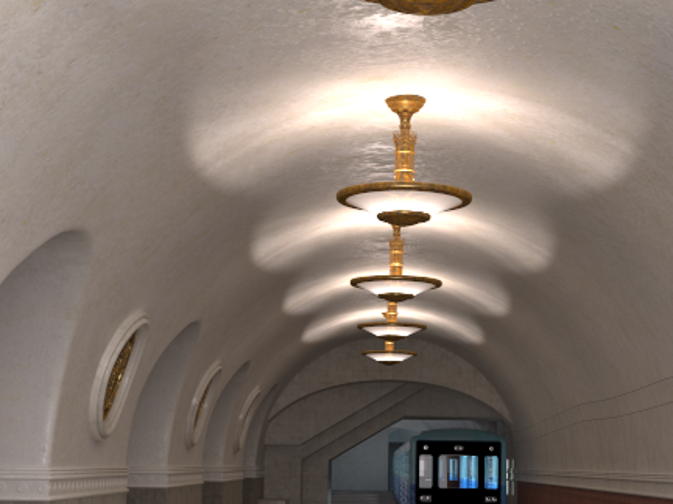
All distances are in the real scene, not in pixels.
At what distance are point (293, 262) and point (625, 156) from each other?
281 inches

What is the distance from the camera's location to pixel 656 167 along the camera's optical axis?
9799 millimetres

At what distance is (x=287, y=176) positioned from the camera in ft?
40.1

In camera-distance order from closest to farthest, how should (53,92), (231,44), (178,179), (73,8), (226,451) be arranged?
(73,8) < (53,92) < (231,44) < (178,179) < (226,451)

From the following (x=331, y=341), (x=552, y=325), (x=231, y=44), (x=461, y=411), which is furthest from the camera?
(x=461, y=411)

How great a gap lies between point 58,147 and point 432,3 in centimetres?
328

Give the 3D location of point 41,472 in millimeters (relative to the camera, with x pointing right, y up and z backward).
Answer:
(-2284, -1710, -10713)

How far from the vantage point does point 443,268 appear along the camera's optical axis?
1866cm

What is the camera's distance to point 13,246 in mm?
8390

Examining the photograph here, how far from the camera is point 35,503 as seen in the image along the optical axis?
10.7m

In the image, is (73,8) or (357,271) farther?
(357,271)

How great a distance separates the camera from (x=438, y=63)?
9451 millimetres

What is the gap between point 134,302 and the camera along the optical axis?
39.8 ft

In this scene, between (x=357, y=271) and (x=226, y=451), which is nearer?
(x=357, y=271)

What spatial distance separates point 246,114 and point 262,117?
25cm

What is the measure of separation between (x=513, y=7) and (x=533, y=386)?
51.9ft

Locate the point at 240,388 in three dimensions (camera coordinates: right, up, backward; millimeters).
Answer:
(-1547, -2209, -22338)

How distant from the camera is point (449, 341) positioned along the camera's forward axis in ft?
90.3

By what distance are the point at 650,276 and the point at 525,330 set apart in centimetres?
795

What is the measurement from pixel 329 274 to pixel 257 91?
9.45 m

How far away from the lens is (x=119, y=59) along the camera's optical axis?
301 inches

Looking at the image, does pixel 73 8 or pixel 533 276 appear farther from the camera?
pixel 533 276

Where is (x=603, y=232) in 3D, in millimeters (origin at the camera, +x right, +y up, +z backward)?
(2396, 174, -12338)
